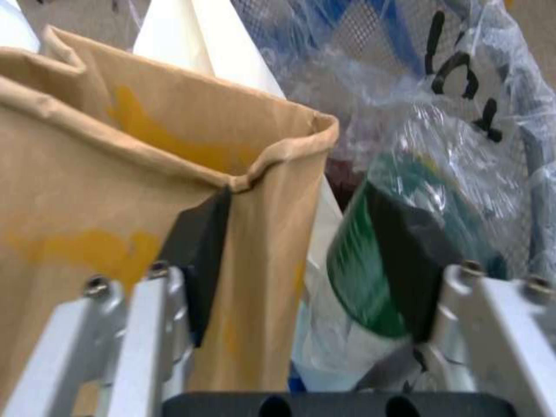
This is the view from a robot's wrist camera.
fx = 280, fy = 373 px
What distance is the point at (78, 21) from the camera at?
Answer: Around 104.9 cm.
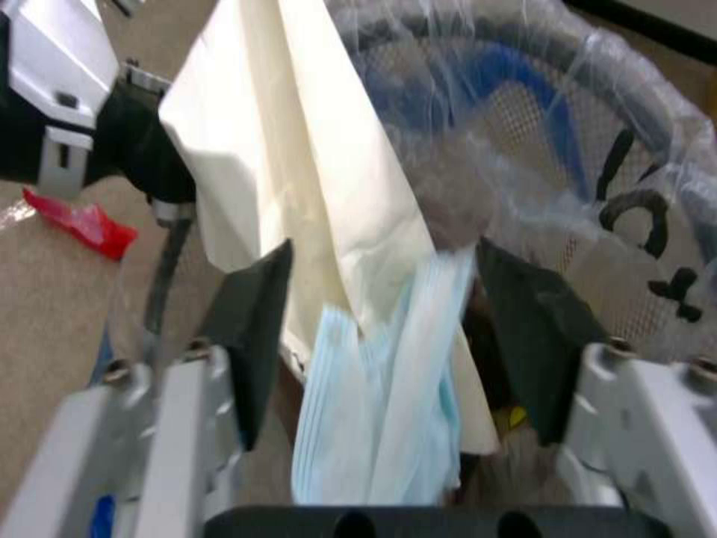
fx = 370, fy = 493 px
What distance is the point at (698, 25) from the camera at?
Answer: Around 114.2 cm.
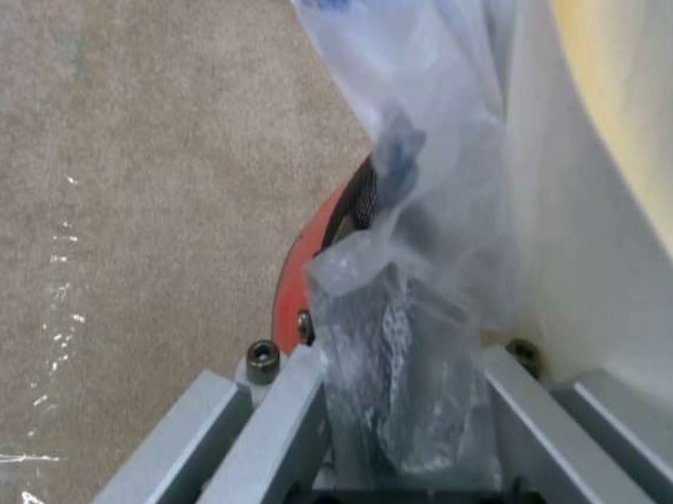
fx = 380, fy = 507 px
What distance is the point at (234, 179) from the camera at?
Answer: Around 53.1 cm.
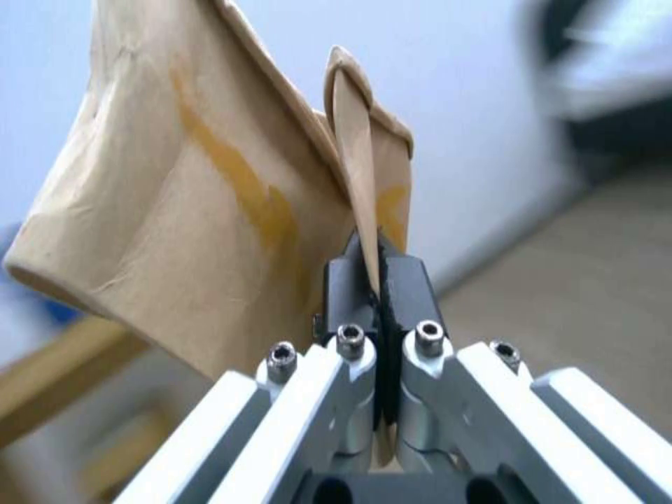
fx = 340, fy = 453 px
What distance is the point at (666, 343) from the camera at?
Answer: Around 88.3 cm.
